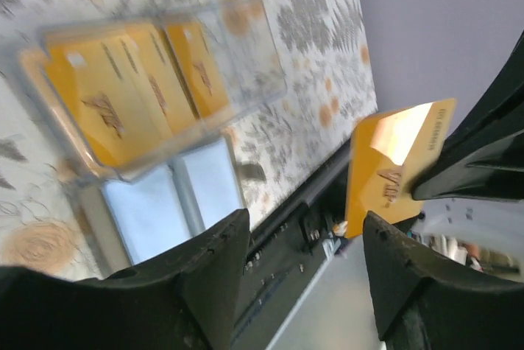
Operator: Quick check: fingertips to the orange-yellow credit card at (399, 136), along the approach axis, how far? Tell me briefly.
Robot: Estimated 3.6 centimetres.
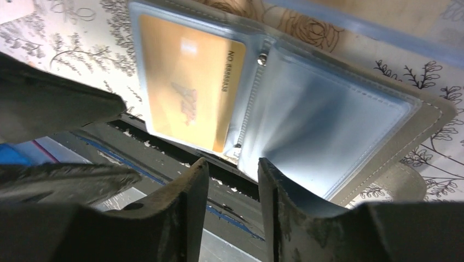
Operator: Quick check: fingertips to the orange-yellow credit card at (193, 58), along the approach axis, how far? Tell me briefly.
Robot: Estimated 2.3 centimetres.
